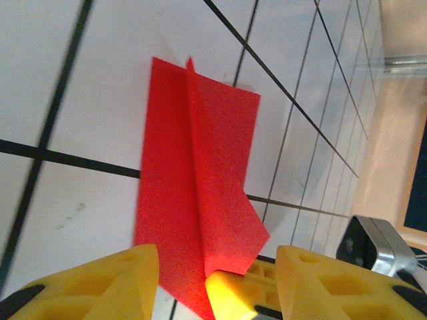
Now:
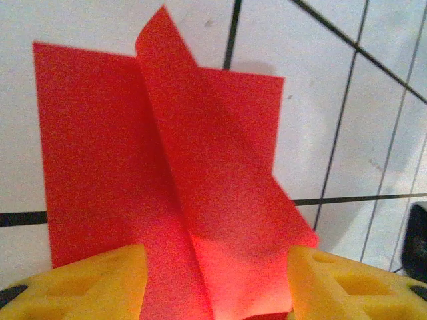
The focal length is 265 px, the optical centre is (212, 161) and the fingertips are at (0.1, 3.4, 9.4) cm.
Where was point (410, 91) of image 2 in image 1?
[321, 135]
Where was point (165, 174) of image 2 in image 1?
[192, 162]
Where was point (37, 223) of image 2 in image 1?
[134, 177]
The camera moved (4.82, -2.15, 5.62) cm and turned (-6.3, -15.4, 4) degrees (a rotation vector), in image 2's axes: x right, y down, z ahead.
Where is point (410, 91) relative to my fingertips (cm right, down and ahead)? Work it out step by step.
Match in image 1: (321, 135)
Lens distortion: small
Corrected for the turn = (321, 135) rotated by (6.3, 15.4, -4) degrees = (417, 86)
Disparity in x = 417 - 410 = 7 px, too small to triangulate
Depth ≈ 23.6 cm
Right of the camera ≈ 17.9 cm
Down from the camera ≈ -6.3 cm
Offset = (right, down, depth) - fingertips = (17.9, -6.3, 23.6) - (0.1, 3.4, 9.4) = (17.8, -9.7, 14.2) cm
Between the fingers? no
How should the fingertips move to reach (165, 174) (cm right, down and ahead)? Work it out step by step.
Match in image 1: (192, 162)
Lens distortion: small
Corrected for the turn = (192, 162) rotated by (6.3, 15.4, -4) degrees = (263, 131)
Disparity in x = 263 - 165 = 98 px
Pixels from centre = 263 - 212 = 51 px
Depth = (focal length · move right - pixels from centre · move ahead) / disparity = (265 · 4.82 - 51 · 5.62) / 98 = (1277.3 - 286.62) / 98 = 990.68 / 98 = 10.1 cm
Right of the camera = (x - centre x) · depth / focal length = (165 - 212) · 10.1 / 265 = -1.8 cm
Down from the camera = (y - centre y) · depth / focal length = (174 - 161) · 10.1 / 265 = 0.5 cm
Offset = (right, down, depth) - fingertips = (-1.8, 0.5, 10.1) - (0.1, 3.4, 9.4) = (-1.9, -2.9, 0.7) cm
Between the fingers? no
